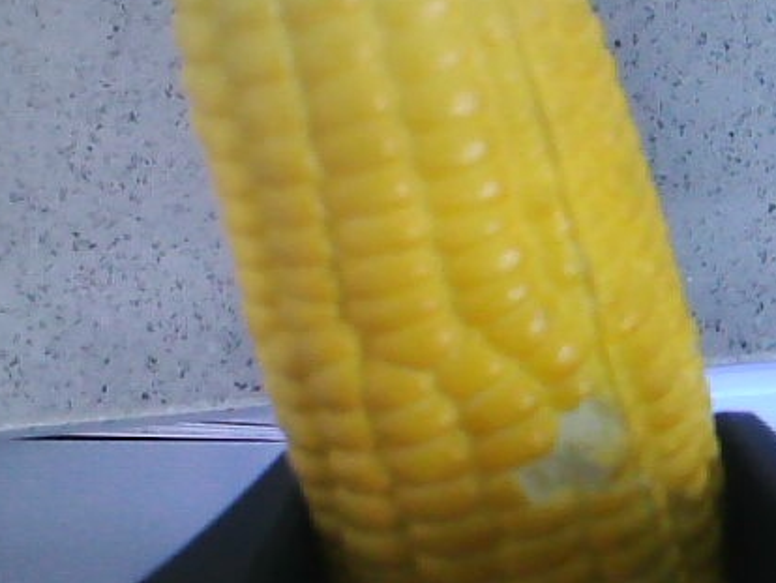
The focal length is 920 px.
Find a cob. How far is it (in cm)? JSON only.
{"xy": [471, 328], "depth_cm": 8.4}
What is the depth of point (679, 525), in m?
0.094
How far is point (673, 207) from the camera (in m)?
0.290
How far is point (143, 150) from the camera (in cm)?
30.0
